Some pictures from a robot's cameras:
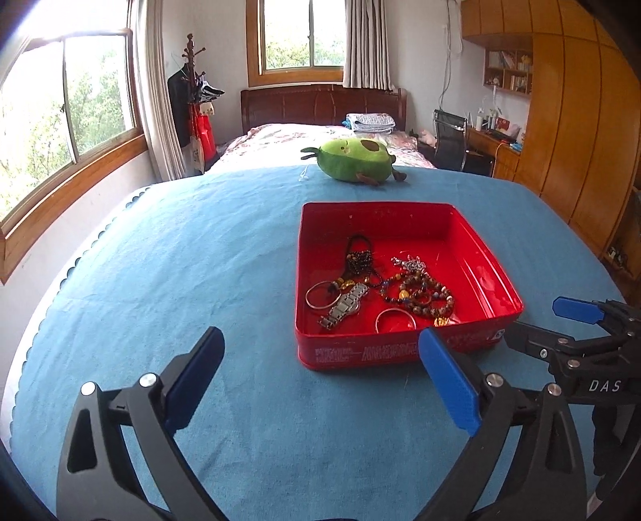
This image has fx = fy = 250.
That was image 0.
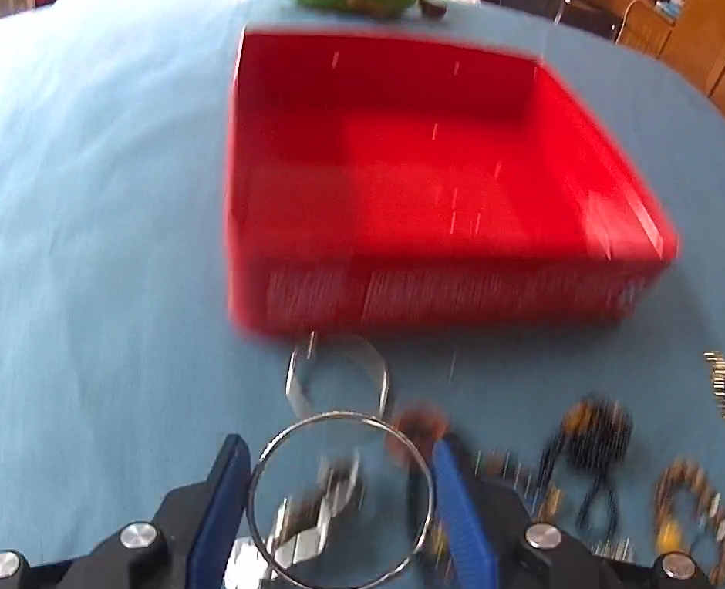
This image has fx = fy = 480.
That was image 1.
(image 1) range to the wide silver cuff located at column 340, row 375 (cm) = 22.8
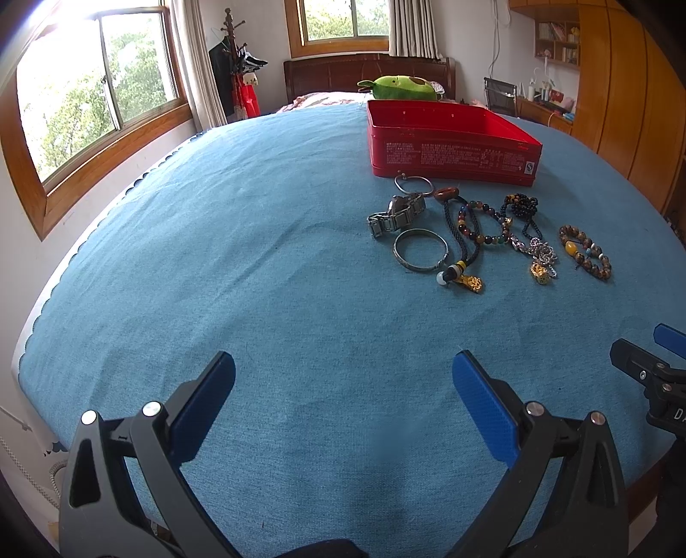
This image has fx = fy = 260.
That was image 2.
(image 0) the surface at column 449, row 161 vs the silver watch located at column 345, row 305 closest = silver watch located at column 345, row 305
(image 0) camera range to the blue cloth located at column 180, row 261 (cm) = 36.2
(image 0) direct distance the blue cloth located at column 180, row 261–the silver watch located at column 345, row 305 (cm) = 27.8
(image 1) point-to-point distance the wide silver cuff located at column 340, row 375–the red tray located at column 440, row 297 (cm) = 6.3
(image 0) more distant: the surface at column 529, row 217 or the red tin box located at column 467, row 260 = surface at column 529, row 217
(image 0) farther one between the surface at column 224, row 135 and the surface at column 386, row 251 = surface at column 224, row 135
